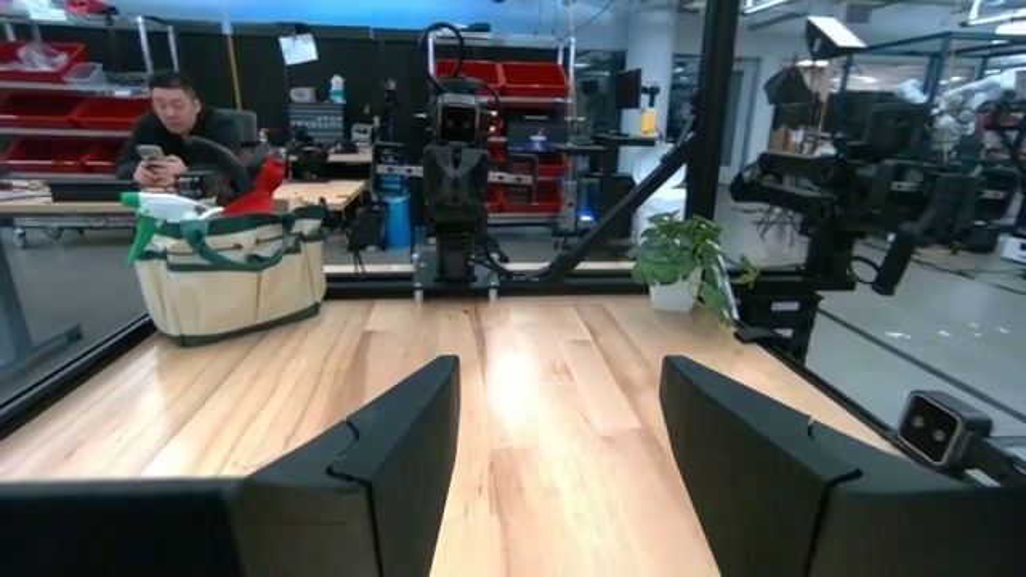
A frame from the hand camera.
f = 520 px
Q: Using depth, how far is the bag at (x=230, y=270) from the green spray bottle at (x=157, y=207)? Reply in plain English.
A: A string stretched from the bag at (x=230, y=270) to the green spray bottle at (x=157, y=207) would measure 0.095 meters.
